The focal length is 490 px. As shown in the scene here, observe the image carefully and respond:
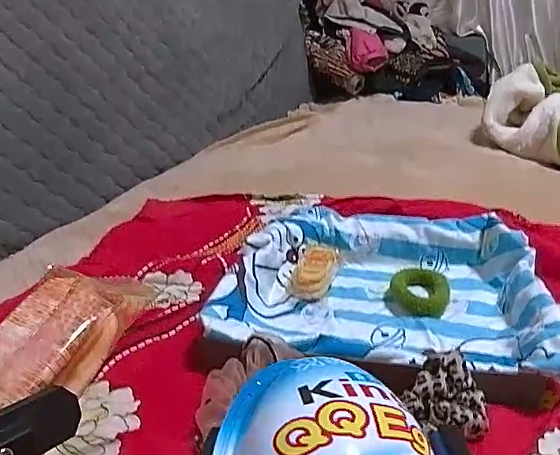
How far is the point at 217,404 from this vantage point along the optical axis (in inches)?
13.29

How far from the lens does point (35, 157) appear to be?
824 millimetres

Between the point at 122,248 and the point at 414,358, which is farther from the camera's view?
the point at 122,248

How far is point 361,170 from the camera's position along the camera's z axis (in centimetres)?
95.6

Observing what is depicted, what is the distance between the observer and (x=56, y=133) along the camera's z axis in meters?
0.867

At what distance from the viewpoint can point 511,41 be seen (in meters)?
2.299

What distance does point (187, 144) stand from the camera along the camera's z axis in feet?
4.021

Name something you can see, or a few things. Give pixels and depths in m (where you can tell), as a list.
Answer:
- blue striped cloth (469, 306): 0.482 m
- beige scrunchie (236, 386)
- leopard scrunchie (445, 394): 0.316 m
- small biscuit pack (312, 271): 0.531 m
- green hair ring (415, 290)

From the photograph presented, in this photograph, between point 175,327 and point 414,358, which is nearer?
point 414,358

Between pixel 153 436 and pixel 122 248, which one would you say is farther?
pixel 122 248

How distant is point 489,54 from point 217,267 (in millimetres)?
2322

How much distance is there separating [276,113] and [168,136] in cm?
57.2

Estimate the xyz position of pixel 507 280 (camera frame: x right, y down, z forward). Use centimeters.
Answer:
(24.4, 5.2, 48.3)

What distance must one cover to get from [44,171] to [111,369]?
561mm

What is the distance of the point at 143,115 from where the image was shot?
108.9cm

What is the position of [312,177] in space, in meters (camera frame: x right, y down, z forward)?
(0.059, -0.095, 0.923)

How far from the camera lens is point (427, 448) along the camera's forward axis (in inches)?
3.41

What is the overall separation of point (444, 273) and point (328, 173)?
1.437ft
